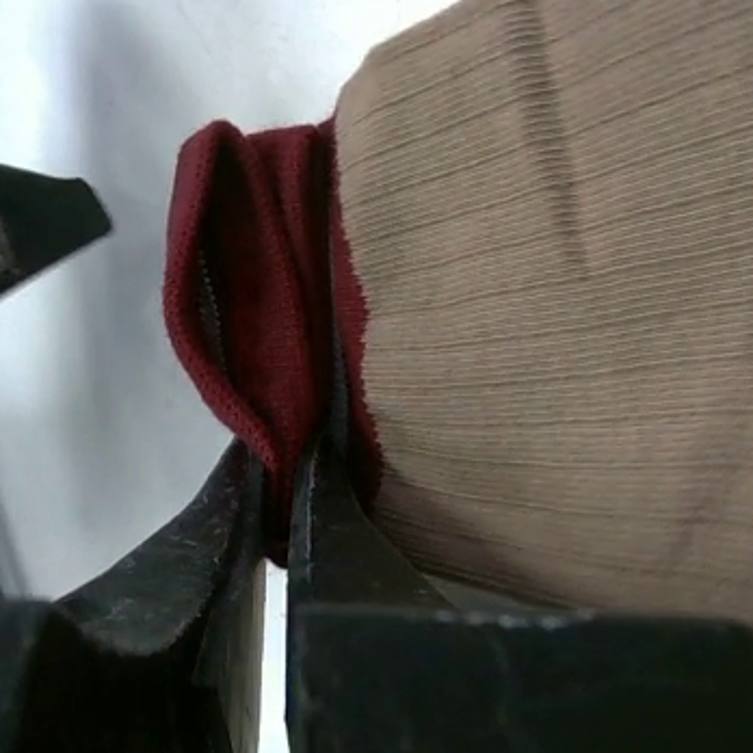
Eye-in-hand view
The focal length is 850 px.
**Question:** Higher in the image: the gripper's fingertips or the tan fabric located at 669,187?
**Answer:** The tan fabric located at 669,187.

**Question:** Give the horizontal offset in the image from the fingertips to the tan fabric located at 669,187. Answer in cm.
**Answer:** 4.3 cm to the right.

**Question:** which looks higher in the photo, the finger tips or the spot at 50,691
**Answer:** The finger tips.

